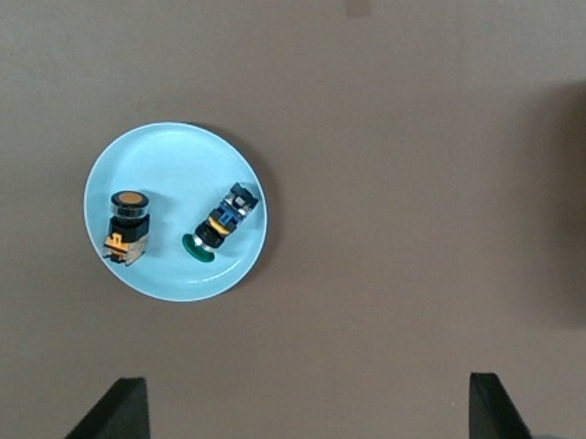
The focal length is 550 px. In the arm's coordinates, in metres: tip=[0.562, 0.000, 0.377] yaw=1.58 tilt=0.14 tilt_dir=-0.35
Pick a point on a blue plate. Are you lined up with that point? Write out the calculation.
Blue plate: pixel (178, 163)
Spot straight below the gripper: (354, 159)
Offset right in the image ≈ -0.176 m
Offset up in the image ≈ 0.000 m
Image right, in the arm's axes = (cos(yaw), sin(yaw)) = (cos(1.58), sin(1.58)) = (-0.009, 1.000)
Image up, in the arm's axes = (-sin(yaw), cos(yaw)) = (-1.000, -0.009)
Move = offset right × image right + offset up × image up = -0.176 × (-0.009, 1.000) + 0.000 × (-1.000, -0.009) = (0.002, -0.176) m
Goal = tip + move = (0.562, 0.000) + (0.002, -0.176) = (0.564, -0.176) m
Length of the move = √(0.002² + (-0.176)²) = 0.176 m
Lined up (within 0.02 m)? 0.176 ≥ 0.02, so no
